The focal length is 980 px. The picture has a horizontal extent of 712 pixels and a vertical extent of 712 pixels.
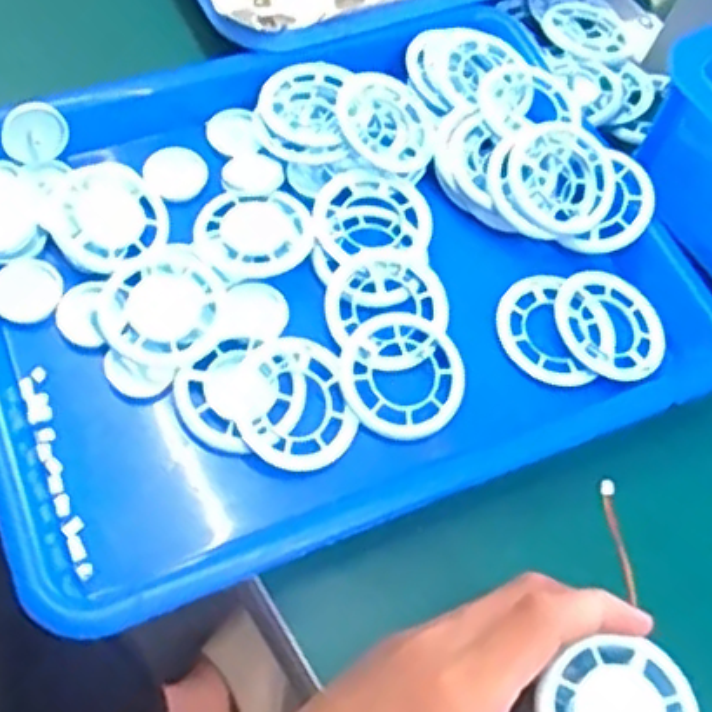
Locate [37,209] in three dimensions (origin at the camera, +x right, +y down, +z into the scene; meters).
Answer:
(-0.150, -0.069, 0.454)

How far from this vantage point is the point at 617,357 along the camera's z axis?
0.479 metres

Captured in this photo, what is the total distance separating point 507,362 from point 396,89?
15.8 centimetres

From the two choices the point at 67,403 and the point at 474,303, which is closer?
the point at 67,403

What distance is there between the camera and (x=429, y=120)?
0.507 meters

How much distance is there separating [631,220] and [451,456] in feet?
0.517

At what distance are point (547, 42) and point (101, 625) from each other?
40.2 centimetres

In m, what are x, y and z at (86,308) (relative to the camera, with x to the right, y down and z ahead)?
(-0.122, -0.021, 0.440)

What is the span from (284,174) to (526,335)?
0.144 m

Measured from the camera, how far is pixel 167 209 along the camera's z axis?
47.5 centimetres

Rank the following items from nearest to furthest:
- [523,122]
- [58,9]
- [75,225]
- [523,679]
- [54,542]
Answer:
[523,679]
[54,542]
[75,225]
[523,122]
[58,9]

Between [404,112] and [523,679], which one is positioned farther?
[404,112]

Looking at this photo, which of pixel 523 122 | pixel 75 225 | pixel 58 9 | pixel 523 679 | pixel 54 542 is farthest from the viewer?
pixel 58 9

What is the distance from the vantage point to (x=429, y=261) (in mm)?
482

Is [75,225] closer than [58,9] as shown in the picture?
Yes

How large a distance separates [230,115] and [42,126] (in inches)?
3.83

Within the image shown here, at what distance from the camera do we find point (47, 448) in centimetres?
41.7

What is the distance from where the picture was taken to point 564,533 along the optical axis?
476mm

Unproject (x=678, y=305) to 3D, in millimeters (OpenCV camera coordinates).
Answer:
(159, -25, 487)

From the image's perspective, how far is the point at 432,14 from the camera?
20.99 inches

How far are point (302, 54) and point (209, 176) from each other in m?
0.087

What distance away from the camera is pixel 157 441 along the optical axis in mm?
425

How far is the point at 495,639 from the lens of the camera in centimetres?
34.7
